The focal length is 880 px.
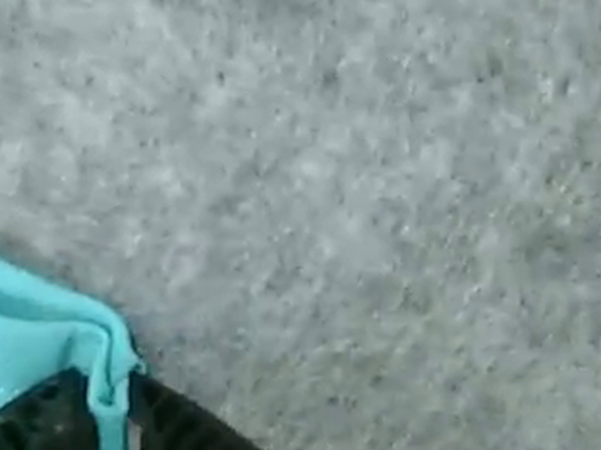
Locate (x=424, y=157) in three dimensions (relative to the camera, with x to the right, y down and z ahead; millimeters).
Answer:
(17, -9, 130)

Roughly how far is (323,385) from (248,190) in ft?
0.102

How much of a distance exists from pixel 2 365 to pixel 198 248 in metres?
0.031

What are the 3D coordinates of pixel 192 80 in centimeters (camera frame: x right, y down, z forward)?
(-1.4, -1.9, 11.8)

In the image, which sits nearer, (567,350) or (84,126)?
(84,126)

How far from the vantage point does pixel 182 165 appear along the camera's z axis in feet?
0.389

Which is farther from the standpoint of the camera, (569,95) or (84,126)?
(569,95)

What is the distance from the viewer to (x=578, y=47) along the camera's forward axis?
0.135 meters

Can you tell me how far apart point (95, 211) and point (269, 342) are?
0.031m

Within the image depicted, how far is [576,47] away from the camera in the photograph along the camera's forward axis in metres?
0.135

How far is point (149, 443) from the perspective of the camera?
10.9 centimetres

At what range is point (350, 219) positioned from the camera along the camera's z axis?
0.128 metres

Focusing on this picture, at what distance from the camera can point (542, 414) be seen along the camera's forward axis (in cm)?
14.1

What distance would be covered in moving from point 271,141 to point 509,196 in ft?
0.122

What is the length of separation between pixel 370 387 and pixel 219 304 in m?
0.027

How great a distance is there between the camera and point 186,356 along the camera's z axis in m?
0.122

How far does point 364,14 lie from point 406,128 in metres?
0.017

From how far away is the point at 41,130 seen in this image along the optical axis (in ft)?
0.370

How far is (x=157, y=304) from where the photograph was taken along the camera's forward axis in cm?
12.0

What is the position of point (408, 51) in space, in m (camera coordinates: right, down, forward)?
(0.015, -0.024, 0.127)
